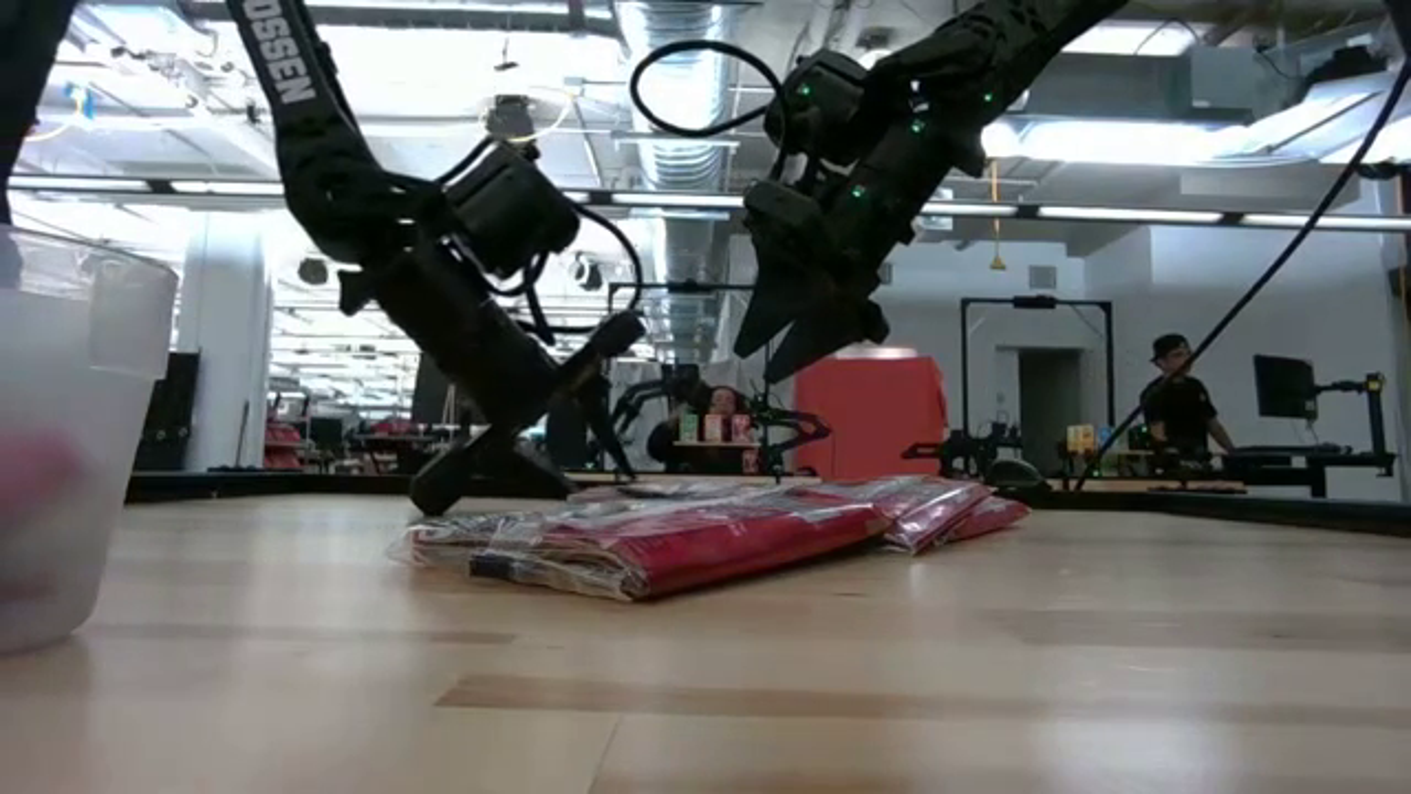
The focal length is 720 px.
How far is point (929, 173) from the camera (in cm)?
48.8
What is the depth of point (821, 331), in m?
0.536
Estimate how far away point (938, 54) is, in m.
0.467
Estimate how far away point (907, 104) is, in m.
0.515
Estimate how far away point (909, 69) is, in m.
0.479
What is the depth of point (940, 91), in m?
0.482
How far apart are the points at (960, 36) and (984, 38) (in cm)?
1.6
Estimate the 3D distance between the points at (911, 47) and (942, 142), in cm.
6.4
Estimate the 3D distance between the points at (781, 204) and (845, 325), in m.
0.130
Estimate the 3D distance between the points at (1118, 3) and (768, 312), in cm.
31.3
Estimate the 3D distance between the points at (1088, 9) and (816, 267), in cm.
24.5
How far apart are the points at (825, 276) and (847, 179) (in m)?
0.068
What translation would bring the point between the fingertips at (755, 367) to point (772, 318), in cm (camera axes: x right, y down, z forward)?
0.9, -3.0, -4.2
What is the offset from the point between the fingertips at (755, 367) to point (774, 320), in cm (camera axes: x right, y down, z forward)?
1.0, -2.9, -4.3
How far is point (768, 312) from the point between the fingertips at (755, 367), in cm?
5.3
